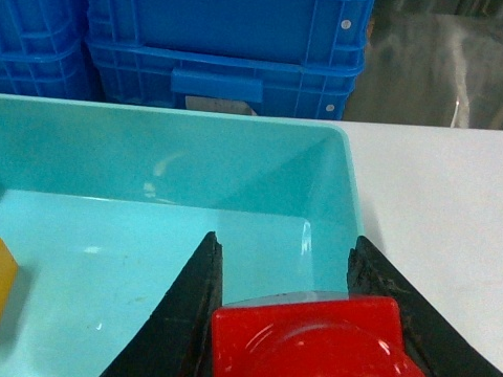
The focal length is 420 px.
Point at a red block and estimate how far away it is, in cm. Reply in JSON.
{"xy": [313, 352], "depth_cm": 6.1}
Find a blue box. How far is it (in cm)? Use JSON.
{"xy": [168, 158], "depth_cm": 33.1}
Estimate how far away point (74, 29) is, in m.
0.453
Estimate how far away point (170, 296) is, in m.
0.076
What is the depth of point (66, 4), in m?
0.434
